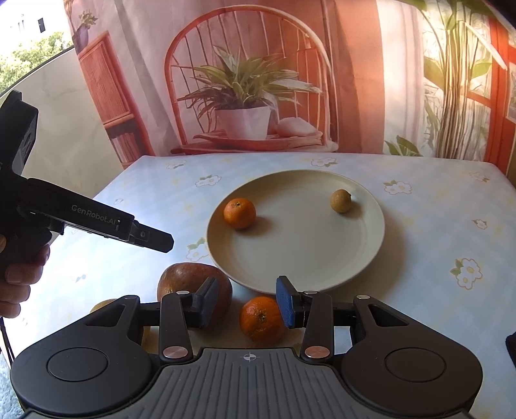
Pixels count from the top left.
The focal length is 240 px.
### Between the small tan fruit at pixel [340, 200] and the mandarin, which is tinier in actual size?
small tan fruit

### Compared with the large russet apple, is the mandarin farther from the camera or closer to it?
farther

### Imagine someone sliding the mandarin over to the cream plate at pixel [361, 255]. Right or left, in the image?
right

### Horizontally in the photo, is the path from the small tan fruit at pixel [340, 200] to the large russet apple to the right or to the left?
left

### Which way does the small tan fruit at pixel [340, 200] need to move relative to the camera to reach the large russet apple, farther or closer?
closer

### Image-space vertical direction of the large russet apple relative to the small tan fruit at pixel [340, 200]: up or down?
down

